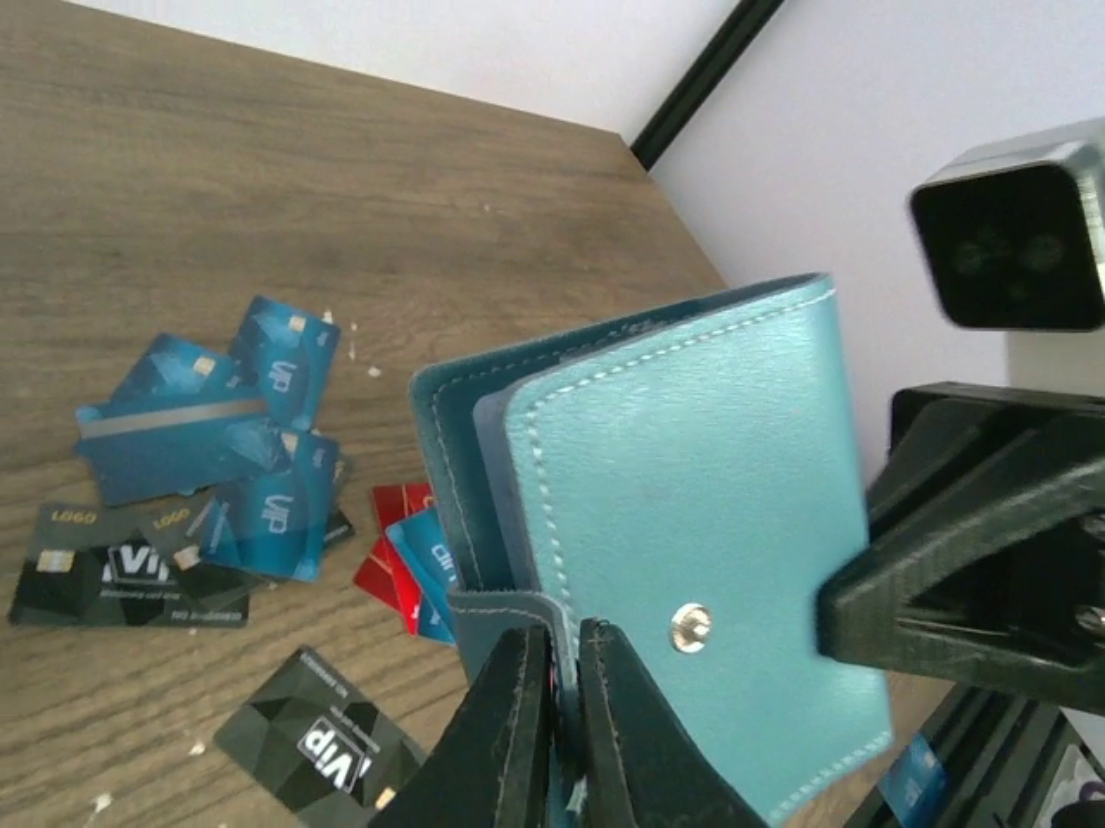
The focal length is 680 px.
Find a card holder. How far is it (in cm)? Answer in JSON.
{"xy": [646, 473], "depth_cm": 10.8}
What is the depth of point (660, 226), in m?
0.767
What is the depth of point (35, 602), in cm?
26.2
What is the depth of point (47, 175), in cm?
37.4
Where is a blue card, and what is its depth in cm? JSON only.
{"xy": [282, 349], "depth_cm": 39.3}
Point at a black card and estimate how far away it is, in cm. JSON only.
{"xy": [308, 737], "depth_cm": 28.8}
